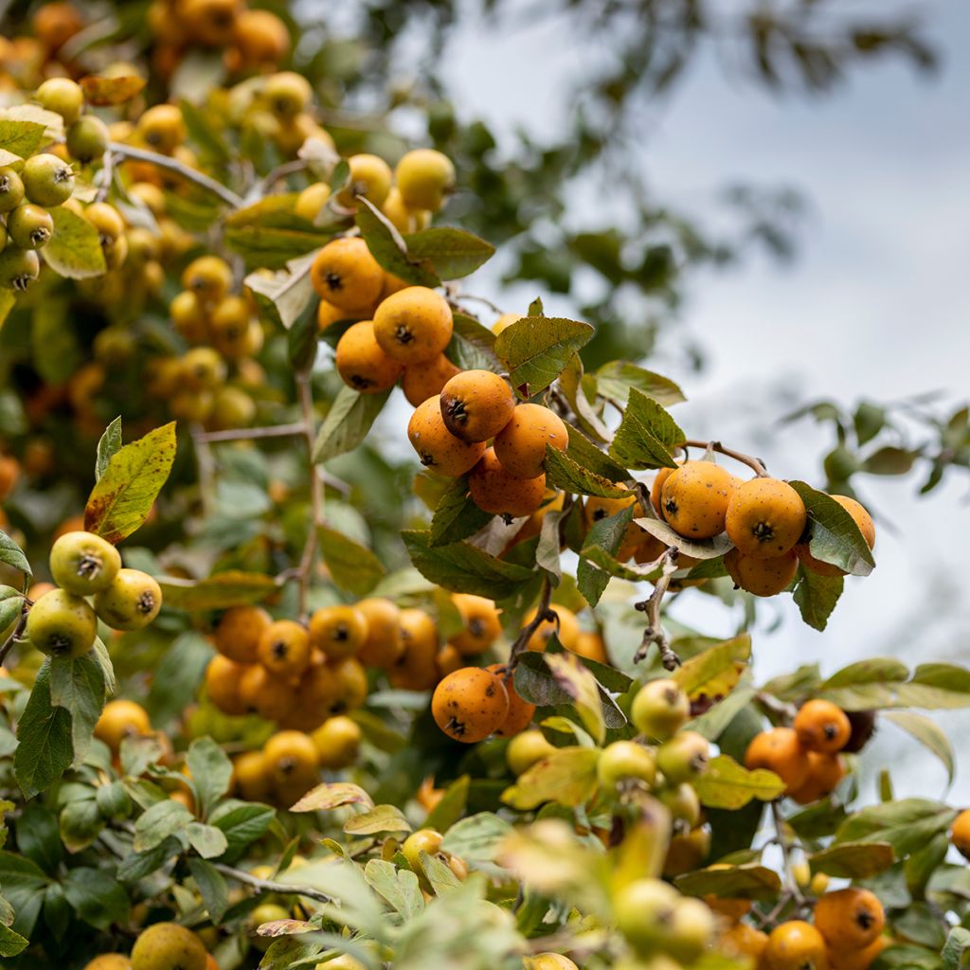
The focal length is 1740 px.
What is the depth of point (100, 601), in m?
0.443
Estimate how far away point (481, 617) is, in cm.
60.0
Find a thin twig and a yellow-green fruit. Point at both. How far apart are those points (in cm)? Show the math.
Thin twig: at (179, 170), depth ≈ 60.8 cm
Yellow-green fruit: at (83, 563), depth ≈ 43.5 cm
Offset in the image plane ≈ 13.0 cm
Depth offset = 60.8 - 43.5 = 17.3 cm
Straight-line distance = √(offset in the image plane² + depth offset²) = √(13.0² + 17.3²) = 21.6 cm
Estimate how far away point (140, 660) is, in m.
0.657
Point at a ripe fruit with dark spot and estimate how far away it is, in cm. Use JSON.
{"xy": [413, 324], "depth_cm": 48.0}
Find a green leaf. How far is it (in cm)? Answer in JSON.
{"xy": [463, 566], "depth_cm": 48.6}
